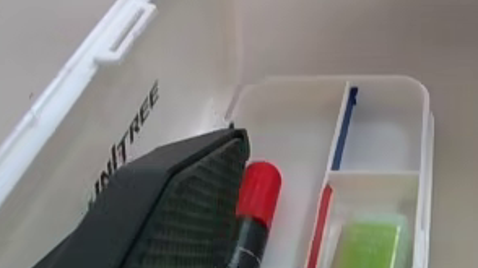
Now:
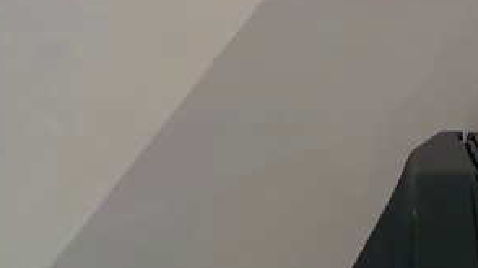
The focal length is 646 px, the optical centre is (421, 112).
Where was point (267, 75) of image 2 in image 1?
out of view
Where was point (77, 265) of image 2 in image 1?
out of view
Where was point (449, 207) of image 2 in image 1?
on the gripper
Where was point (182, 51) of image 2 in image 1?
out of view
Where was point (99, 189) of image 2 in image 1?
out of view
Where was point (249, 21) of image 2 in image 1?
out of view
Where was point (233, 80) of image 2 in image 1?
out of view
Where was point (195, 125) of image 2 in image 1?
out of view
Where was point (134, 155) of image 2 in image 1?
out of view
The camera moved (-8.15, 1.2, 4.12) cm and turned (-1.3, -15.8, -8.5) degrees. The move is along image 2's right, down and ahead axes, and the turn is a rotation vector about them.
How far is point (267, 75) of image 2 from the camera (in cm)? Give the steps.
In image 1: out of view, so can't triangulate
Estimated depth ≈ 28.3 cm
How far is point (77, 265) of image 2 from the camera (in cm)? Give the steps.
In image 1: out of view, so can't triangulate
Estimated depth ≈ 21.3 cm
